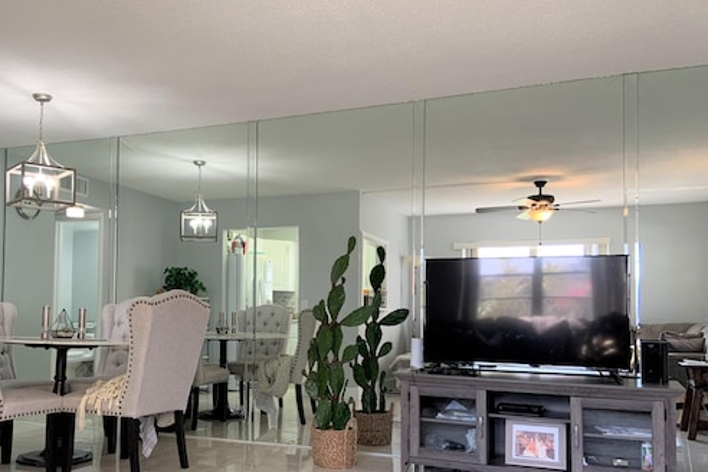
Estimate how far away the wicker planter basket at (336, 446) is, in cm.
404.3
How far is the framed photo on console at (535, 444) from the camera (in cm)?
359.8
